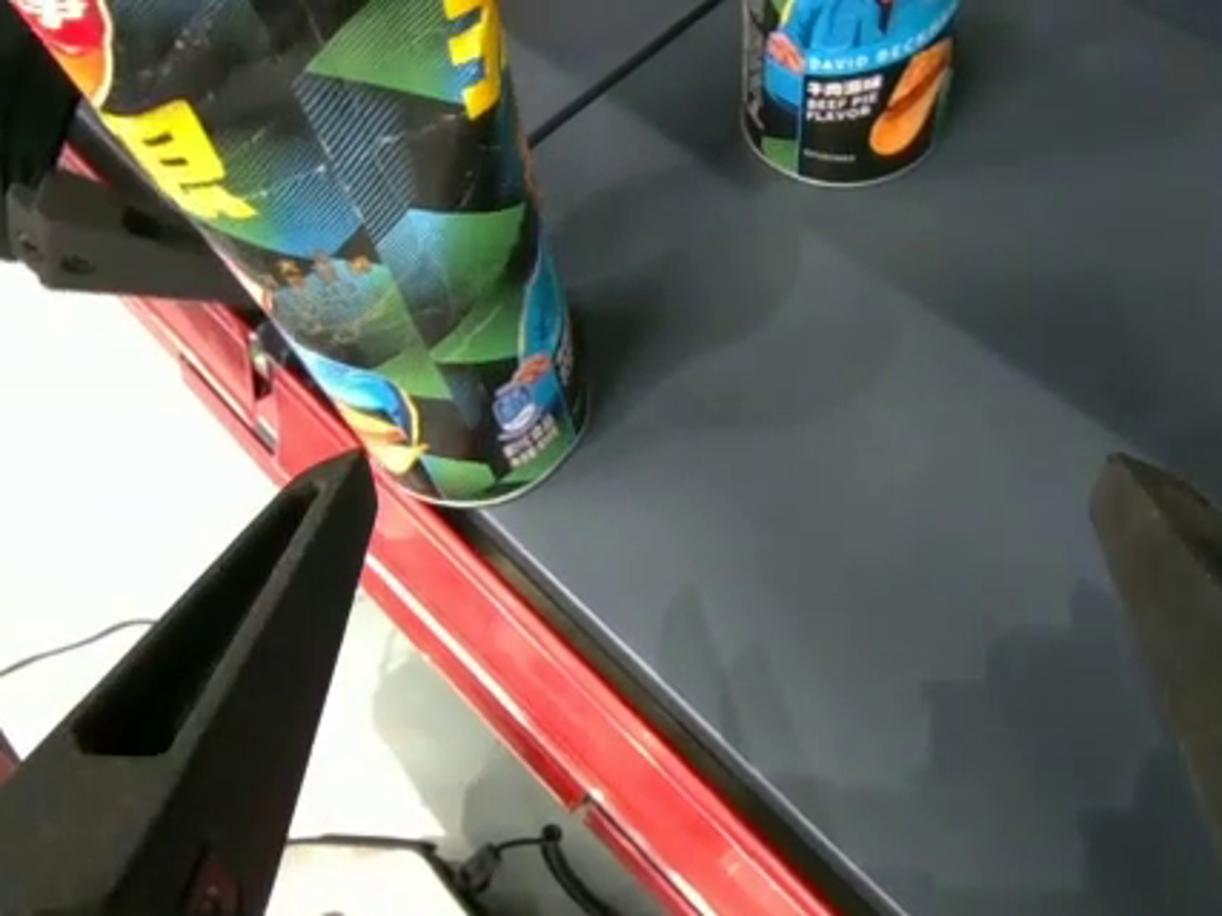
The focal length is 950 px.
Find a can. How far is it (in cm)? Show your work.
Position in the image: (848, 58)
Opposite edges: (745, 93), (945, 93)
Apparent span = 945 - 745 = 200 px
Actual span ≈ 5.8 cm
Distance from the camera = focal length * actual span / apparent span = 950 * 5.8 / 200 = 27.6 cm
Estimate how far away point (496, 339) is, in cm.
20.8
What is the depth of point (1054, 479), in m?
0.249
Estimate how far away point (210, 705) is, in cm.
8.2
